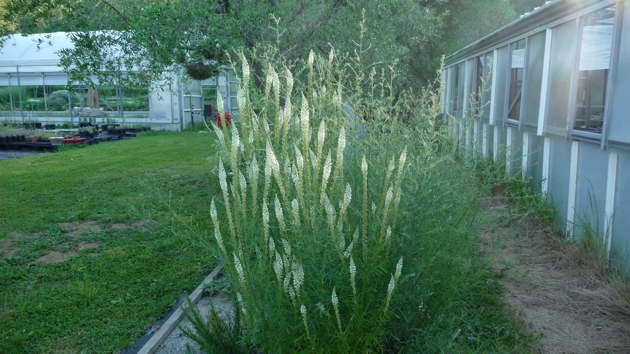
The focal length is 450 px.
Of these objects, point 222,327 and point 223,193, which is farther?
point 222,327

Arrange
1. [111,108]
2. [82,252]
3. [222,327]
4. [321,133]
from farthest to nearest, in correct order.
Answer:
1. [111,108]
2. [82,252]
3. [222,327]
4. [321,133]

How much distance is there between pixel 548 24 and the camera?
635cm

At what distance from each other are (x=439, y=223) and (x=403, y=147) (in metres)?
0.92

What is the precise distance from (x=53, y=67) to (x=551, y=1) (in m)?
20.4

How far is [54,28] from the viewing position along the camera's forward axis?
7.04m

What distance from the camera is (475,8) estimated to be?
24.4 metres

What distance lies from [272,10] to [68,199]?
4.95 meters

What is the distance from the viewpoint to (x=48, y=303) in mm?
4191

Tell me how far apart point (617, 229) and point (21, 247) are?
6807mm

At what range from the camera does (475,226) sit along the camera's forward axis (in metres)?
3.42

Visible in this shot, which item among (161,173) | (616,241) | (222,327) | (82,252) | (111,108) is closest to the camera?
(222,327)

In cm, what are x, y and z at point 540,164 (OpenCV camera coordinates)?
(333, -19, 663)

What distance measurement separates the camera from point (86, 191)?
8648 mm

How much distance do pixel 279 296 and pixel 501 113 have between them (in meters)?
7.79

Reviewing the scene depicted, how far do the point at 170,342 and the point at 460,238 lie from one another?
7.73 ft

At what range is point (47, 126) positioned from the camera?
62.2 feet

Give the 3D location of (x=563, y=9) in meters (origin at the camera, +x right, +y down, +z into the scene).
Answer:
(3.19, -2.15, 5.75)

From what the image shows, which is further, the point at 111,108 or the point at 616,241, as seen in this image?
the point at 111,108

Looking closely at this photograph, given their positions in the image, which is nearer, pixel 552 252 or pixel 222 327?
pixel 222 327

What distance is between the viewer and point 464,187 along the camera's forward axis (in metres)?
4.04

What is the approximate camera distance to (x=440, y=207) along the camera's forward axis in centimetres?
317

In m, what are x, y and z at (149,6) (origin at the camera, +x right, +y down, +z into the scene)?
(-2.56, -2.64, 6.92)
